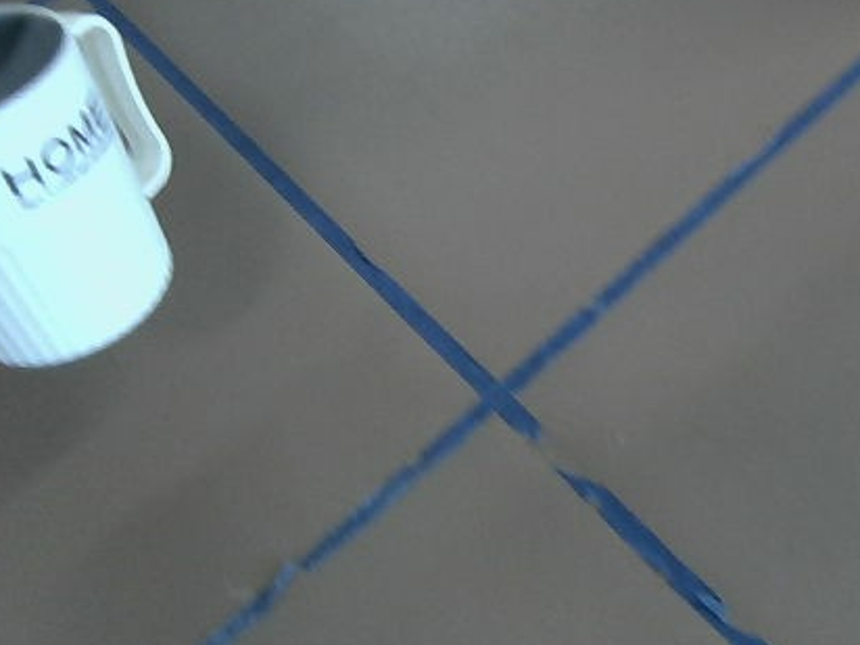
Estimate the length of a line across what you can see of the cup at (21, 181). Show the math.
Physical size ≈ 13.0 cm
Endpoints: (21, 5), (21, 366)
Size in pixels = 366 - 5 = 361 px
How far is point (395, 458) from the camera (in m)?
0.405
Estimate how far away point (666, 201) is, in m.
0.464
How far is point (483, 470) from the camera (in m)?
0.398
